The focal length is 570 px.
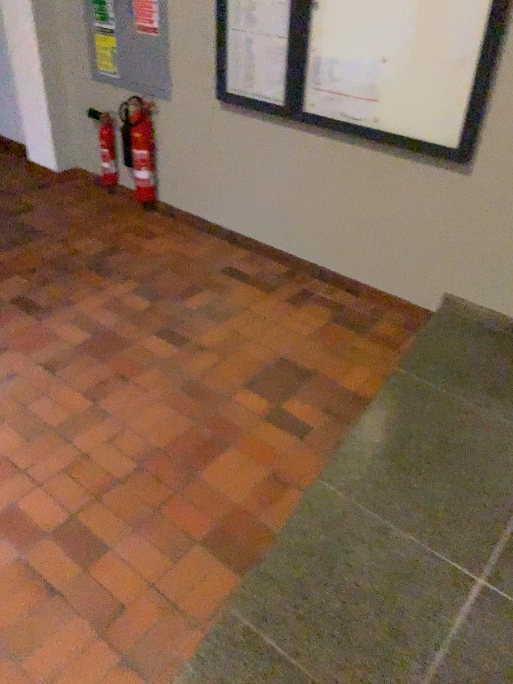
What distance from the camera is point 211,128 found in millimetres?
3508

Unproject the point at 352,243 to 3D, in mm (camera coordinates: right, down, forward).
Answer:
(541, -509, 3180)

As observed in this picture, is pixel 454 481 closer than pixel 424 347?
Yes

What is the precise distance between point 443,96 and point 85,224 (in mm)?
2422

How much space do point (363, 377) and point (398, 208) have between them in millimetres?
904

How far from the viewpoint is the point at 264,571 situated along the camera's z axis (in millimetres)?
1662

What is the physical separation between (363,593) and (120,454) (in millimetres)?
1062

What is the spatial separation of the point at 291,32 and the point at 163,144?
1.26 metres

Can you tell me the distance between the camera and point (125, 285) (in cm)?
324

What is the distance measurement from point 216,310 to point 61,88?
2309 millimetres

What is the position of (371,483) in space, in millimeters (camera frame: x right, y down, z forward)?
(394, 506, 1941)

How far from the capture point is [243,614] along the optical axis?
5.08 ft

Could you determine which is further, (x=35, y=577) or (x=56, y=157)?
(x=56, y=157)

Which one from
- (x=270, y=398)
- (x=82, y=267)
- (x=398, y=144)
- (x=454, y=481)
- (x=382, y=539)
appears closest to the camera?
(x=382, y=539)

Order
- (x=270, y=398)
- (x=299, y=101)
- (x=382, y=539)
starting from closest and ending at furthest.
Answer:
(x=382, y=539) < (x=270, y=398) < (x=299, y=101)

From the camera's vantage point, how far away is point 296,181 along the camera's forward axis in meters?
3.26

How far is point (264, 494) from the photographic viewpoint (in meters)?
2.09

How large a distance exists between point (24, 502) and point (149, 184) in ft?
8.24

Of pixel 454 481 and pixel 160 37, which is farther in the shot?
pixel 160 37

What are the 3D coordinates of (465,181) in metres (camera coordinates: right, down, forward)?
(0.96, -0.70, 2.61)

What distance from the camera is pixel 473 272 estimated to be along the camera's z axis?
9.08ft

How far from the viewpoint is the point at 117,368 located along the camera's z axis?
264 centimetres

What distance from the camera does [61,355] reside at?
2.71m
